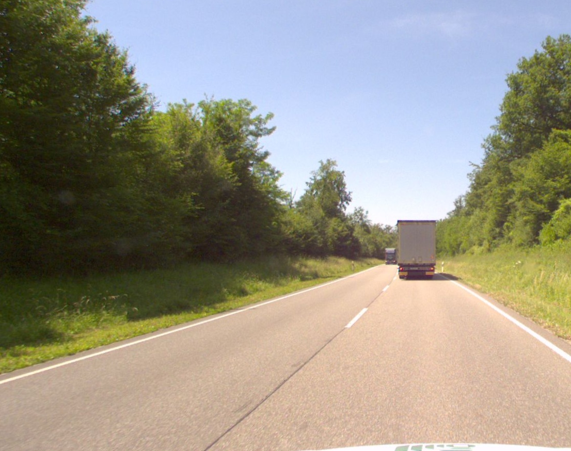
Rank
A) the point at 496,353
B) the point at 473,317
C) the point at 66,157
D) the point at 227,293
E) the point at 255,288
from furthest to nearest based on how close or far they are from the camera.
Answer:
the point at 255,288, the point at 227,293, the point at 66,157, the point at 473,317, the point at 496,353

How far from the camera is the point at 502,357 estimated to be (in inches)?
268

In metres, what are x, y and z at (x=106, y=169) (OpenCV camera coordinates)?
(-5.76, -1.85, 19.95)

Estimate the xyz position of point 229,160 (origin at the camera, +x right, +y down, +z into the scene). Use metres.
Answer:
(-3.24, -4.22, 36.33)

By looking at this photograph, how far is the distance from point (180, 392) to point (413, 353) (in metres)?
3.41

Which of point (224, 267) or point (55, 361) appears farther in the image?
point (224, 267)

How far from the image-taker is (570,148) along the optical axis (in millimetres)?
41289

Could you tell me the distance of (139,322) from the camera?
589 inches

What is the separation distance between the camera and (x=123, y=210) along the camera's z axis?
23.9 meters

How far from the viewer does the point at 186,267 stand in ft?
91.1

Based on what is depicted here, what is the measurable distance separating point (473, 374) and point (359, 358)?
1966 mm

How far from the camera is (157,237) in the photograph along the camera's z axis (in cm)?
2375

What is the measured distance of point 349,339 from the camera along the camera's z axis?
9.40m

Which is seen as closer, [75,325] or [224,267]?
[75,325]

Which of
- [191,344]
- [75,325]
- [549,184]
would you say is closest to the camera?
[191,344]

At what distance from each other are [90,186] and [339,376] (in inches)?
638

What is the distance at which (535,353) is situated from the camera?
22.8 feet

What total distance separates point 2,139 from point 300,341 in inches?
525

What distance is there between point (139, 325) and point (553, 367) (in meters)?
10.3

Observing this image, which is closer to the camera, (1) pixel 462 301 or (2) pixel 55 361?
(2) pixel 55 361

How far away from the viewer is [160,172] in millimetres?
27621

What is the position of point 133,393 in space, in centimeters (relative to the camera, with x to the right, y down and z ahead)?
(-164, 194, 643)

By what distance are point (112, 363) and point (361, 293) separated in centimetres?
1416
